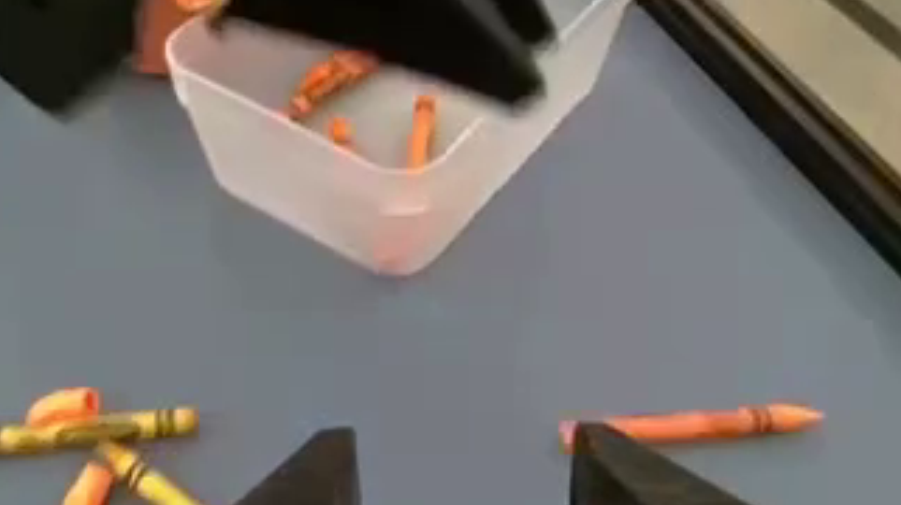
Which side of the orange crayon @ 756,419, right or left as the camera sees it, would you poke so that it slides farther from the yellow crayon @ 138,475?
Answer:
Left.
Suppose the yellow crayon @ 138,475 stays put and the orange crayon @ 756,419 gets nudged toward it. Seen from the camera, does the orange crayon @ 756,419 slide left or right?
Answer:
Left.
